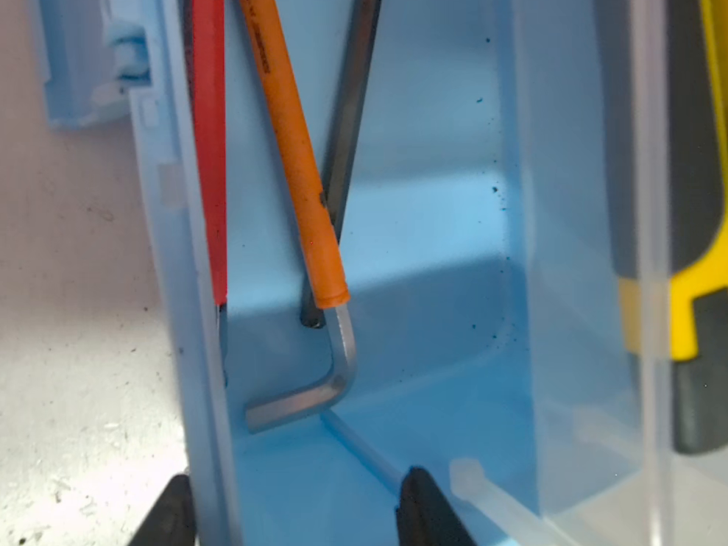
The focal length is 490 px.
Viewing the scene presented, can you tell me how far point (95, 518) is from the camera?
0.482 feet

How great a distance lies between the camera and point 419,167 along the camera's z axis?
187 mm

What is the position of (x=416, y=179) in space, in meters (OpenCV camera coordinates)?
(0.018, -0.033, 0.187)

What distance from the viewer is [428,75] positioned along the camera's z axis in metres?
0.183

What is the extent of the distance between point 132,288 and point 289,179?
0.057 metres

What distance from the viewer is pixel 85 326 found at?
0.137m

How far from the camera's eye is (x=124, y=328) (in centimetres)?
14.3

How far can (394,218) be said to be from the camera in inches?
7.26

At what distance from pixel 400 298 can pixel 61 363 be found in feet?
0.380

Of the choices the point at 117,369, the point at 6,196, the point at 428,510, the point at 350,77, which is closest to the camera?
the point at 428,510

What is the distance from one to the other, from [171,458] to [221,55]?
4.63 inches

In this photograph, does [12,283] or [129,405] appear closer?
[12,283]

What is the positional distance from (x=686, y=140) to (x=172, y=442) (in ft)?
0.493

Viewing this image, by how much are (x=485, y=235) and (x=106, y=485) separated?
158 mm

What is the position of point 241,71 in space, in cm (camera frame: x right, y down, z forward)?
(-3.9, -5.9, 14.7)

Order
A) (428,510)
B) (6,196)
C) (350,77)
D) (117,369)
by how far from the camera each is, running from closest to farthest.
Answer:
1. (428,510)
2. (6,196)
3. (117,369)
4. (350,77)

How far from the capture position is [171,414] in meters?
0.155

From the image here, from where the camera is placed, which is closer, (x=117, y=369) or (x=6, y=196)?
(x=6, y=196)

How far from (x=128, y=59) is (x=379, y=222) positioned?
11.8 centimetres

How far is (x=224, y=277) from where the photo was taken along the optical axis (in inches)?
5.84

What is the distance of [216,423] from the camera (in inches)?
3.26

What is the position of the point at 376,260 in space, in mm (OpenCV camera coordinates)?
(3, -5, 183)

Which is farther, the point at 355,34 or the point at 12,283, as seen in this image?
the point at 355,34
